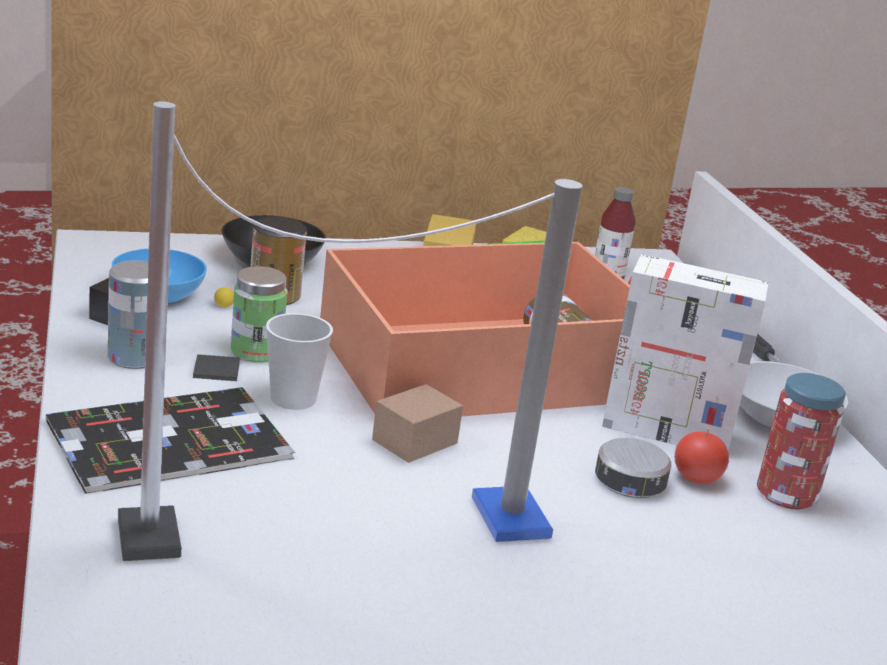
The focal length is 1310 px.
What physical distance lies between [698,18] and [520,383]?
85.0cm

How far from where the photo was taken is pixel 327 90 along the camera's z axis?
2079 millimetres

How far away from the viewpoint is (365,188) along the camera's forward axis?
7.106 feet

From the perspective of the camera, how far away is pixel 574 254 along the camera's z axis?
1895mm

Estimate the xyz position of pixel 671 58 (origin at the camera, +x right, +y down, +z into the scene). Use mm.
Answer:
(380, -456, 2187)

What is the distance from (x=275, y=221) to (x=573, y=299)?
44.3cm

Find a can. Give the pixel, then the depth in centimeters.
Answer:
(281,251), 181.4 centimeters

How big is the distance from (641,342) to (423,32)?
73.6 cm

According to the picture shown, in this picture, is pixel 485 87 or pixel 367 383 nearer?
pixel 367 383

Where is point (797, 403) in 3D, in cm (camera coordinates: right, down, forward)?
(39.8, 8.0, 147.5)

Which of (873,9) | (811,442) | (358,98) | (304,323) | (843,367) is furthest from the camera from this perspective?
(873,9)

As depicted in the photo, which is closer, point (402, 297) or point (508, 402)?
point (508, 402)

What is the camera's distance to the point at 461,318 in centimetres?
187.1

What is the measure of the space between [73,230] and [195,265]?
0.270m

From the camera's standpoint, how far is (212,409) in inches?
60.87

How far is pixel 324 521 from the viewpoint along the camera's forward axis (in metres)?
1.381

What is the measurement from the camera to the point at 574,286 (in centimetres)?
190.0

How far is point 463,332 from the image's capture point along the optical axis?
5.156 ft
